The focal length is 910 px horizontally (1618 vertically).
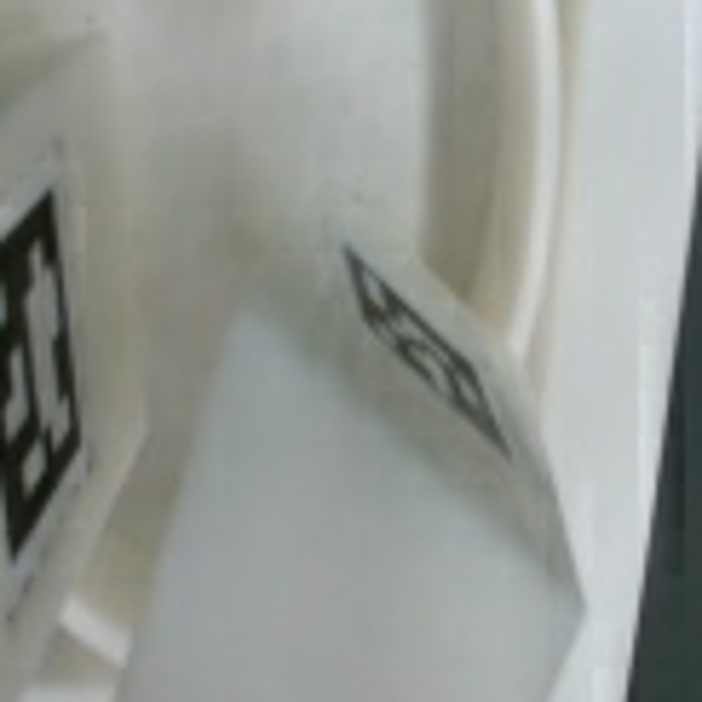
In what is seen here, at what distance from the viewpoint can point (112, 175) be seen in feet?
0.471

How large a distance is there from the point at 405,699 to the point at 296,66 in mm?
86

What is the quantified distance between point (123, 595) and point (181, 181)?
41mm

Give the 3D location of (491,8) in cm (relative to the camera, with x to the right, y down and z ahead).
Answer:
(2.4, -3.2, 15.6)

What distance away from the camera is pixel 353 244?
125 mm

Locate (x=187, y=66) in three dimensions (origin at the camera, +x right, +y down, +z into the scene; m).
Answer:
(-0.028, -0.027, 0.152)

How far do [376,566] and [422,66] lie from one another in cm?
8.7

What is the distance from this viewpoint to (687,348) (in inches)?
7.26

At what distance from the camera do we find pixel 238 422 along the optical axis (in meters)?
0.078

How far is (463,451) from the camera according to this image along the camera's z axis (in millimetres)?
91

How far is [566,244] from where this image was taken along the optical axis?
14.6cm

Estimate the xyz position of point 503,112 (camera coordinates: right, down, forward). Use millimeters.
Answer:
(26, -23, 157)

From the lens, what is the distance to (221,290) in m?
0.159

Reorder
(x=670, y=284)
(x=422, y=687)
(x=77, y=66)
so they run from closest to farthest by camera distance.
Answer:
(x=422, y=687)
(x=77, y=66)
(x=670, y=284)

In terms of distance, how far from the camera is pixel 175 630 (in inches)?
3.17

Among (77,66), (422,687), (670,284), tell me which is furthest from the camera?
(670,284)

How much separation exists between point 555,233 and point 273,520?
8.0 centimetres

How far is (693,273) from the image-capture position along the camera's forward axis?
0.182 metres

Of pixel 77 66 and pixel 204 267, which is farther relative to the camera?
pixel 204 267

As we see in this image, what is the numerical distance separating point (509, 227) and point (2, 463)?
87mm

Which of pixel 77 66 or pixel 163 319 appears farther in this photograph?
pixel 163 319

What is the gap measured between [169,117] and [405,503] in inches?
3.37

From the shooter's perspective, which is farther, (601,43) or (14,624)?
(601,43)
